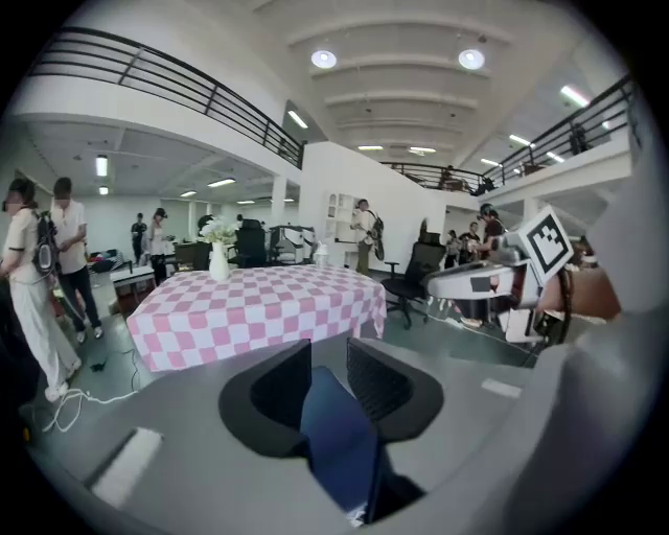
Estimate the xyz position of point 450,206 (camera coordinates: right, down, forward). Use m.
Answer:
(4.067, -1.999, 4.420)

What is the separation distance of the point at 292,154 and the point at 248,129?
1.556 m

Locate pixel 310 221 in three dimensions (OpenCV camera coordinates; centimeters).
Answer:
(-49.5, -113.6, 394.9)

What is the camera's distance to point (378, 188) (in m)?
3.518

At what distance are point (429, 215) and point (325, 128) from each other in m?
4.508

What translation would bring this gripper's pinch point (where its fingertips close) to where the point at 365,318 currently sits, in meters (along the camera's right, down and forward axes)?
(0.196, 0.257, 0.770)

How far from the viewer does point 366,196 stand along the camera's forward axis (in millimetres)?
3572

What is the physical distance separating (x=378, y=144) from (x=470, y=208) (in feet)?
13.174

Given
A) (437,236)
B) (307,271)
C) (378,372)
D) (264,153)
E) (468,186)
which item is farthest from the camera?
(468,186)

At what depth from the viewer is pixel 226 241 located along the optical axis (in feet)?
2.392

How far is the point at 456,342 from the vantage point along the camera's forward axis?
1.379m

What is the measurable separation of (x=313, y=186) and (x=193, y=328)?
13.473ft

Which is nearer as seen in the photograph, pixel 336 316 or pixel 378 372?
pixel 378 372

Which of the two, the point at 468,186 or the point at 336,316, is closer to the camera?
the point at 336,316

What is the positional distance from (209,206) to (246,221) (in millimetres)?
4586

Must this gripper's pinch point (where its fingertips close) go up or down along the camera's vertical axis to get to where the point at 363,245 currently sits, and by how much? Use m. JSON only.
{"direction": "up", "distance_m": 0.445}

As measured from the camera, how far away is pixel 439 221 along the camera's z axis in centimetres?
325.2

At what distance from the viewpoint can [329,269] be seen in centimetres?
116.2

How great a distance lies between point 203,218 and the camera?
58.45 inches

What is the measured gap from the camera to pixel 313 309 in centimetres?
65.9

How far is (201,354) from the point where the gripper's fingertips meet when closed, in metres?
0.665

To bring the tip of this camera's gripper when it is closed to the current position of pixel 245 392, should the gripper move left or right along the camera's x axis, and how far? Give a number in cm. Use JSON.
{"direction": "left", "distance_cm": 3.7}

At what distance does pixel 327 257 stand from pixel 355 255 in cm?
283.3

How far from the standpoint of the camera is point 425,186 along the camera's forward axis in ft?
15.014

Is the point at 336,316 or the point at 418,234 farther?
the point at 418,234

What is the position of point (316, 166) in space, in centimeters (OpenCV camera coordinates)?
(-37.0, -261.2, 377.1)

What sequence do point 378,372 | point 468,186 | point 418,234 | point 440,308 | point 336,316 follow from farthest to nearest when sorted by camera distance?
point 468,186, point 418,234, point 440,308, point 336,316, point 378,372
